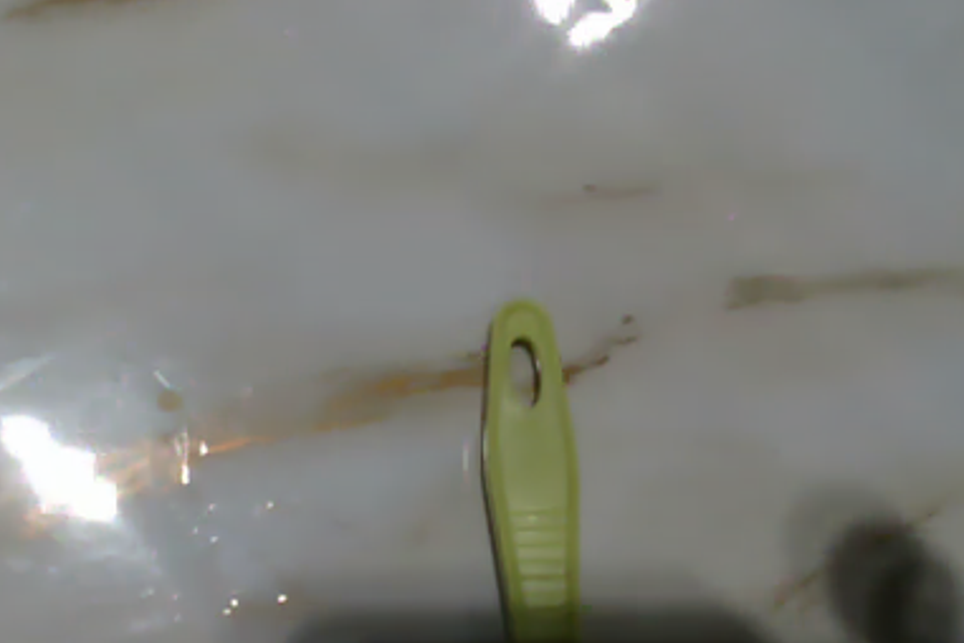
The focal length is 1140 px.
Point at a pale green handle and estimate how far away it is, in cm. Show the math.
Pixel: (532, 497)
Edge pixels: (488, 514), (577, 508)
Apparent size = √((577 − 488)² + (514 − 508)²) = 89 px
Actual size ≈ 1.7 cm
Depth = focal length × actual size / apparent size = 1140 × 1.7 / 89 = 21.8 cm
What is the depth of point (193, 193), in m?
0.221
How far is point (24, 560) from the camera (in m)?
0.209
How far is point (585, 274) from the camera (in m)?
0.230
